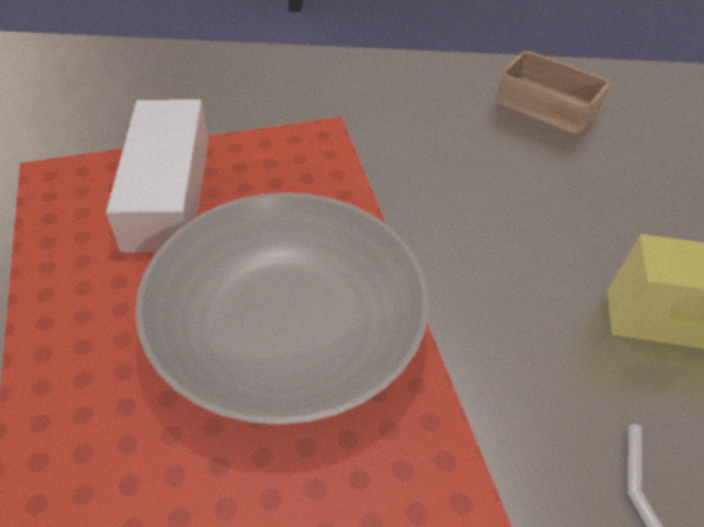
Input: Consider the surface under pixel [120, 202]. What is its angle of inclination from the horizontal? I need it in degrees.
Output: around 0°
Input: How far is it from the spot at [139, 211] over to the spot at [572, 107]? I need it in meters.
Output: around 0.297 m
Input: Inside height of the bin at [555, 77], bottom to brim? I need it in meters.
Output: around 0.020 m
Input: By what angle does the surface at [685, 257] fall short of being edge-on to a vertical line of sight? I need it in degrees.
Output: around 90°
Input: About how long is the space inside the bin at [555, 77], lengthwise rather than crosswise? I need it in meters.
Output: around 0.062 m
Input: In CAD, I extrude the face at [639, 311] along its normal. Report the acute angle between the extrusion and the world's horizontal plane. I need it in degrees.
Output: around 0°
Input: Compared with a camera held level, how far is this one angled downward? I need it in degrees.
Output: around 49°
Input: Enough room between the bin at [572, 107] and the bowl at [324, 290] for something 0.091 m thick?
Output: yes
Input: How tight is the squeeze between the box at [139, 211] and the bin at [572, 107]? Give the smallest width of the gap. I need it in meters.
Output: around 0.213 m
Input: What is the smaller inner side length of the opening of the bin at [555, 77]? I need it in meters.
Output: around 0.035 m
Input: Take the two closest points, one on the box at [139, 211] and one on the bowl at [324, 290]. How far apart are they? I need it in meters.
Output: around 0.004 m
